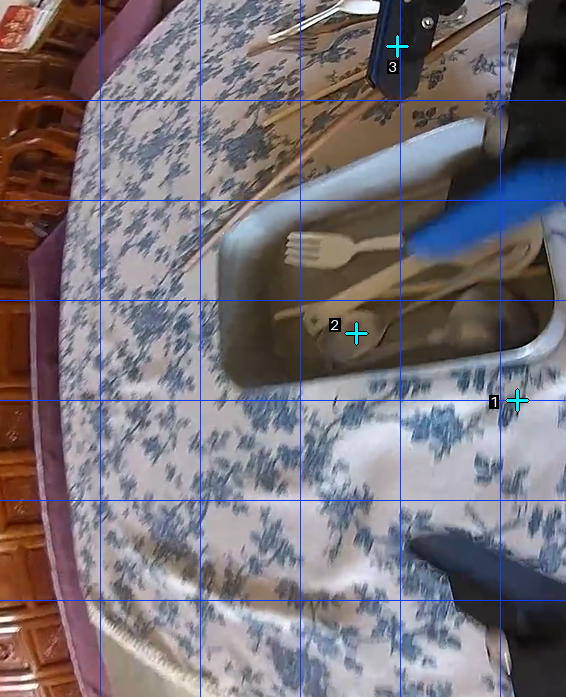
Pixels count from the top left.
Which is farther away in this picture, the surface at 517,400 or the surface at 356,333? The surface at 356,333
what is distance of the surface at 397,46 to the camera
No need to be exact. Approximately 141 mm
